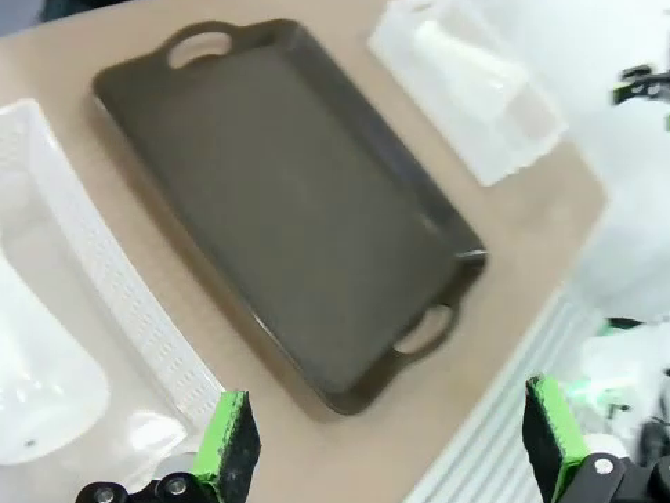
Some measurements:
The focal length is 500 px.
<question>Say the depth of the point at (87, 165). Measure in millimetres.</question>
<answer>About 397 millimetres</answer>
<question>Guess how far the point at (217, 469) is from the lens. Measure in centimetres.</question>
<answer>About 10.3 centimetres</answer>
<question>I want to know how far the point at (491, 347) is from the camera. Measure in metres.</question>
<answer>About 0.546 metres</answer>
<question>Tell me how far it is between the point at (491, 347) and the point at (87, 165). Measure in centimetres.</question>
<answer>About 46.0 centimetres</answer>
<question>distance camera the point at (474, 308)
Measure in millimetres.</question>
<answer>About 559 millimetres</answer>
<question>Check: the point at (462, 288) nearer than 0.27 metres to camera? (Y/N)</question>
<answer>N</answer>
